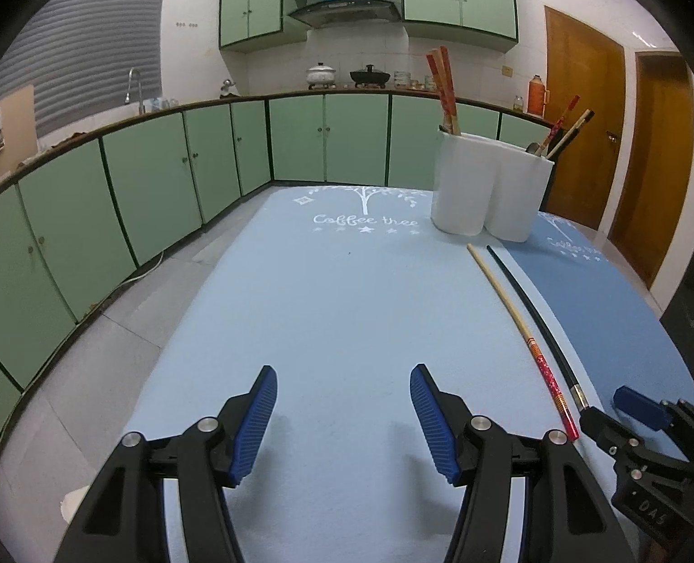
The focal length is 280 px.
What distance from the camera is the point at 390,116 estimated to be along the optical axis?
161.7 cm

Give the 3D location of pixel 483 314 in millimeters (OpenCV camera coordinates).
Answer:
(112, 26, 207)

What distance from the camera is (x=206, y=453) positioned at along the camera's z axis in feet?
0.19

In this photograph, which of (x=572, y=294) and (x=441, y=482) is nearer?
(x=441, y=482)

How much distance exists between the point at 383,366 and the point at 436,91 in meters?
1.97

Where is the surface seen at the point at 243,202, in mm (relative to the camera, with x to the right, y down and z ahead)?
(-755, -585, 1877)

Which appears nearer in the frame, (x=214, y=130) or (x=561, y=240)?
(x=561, y=240)

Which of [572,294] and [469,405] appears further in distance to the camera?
[572,294]

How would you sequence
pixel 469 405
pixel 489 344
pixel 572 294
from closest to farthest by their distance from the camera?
pixel 469 405 → pixel 489 344 → pixel 572 294

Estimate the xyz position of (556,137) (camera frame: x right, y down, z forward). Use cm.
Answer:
(139.6, -98.9, 126.4)

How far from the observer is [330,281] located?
24.0 centimetres

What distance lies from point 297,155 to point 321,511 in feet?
7.23

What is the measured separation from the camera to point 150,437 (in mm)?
114

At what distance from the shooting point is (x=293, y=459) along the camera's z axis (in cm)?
11.8

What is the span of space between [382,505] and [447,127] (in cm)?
33.1

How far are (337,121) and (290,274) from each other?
1.87m

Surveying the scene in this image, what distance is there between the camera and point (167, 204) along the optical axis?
3.883 feet

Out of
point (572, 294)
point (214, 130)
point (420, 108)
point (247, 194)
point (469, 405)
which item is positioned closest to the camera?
point (469, 405)

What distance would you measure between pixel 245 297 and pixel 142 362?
85.2 centimetres

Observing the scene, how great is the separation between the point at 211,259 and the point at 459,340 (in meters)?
1.32

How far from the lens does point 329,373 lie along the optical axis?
16.4cm

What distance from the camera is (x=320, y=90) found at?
1626mm

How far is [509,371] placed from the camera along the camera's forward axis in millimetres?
161
